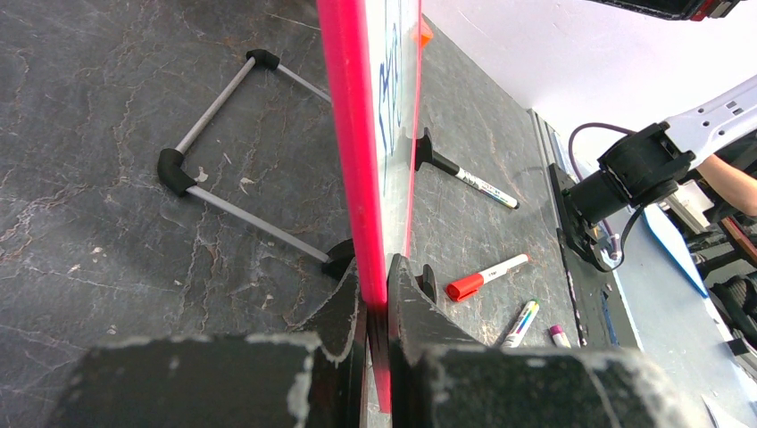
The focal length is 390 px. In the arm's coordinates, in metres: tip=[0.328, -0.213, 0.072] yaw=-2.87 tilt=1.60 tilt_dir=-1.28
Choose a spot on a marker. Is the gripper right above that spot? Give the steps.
Marker: at (461, 289)
Spot straight below the gripper: (301, 330)
Offset right in the image ≈ 0.115 m
Offset up in the image ≈ 0.060 m
Image right, in the arm's axes = (cos(yaw), sin(yaw)) = (cos(-2.87), sin(-2.87)) = (-0.963, -0.268)
Image up, in the arm's axes = (-sin(yaw), cos(yaw)) = (0.268, -0.963)
Move = offset right × image right + offset up × image up = 0.115 × (-0.963, -0.268) + 0.060 × (0.268, -0.963) = (-0.095, -0.089) m
Goal = tip + move = (0.328, -0.213) + (-0.095, -0.089) = (0.233, -0.302) m
Distance to move = √((-0.095)² + (-0.089)²) = 0.130 m
Lined up (within 0.02 m)? 0.130 ≥ 0.02, so no
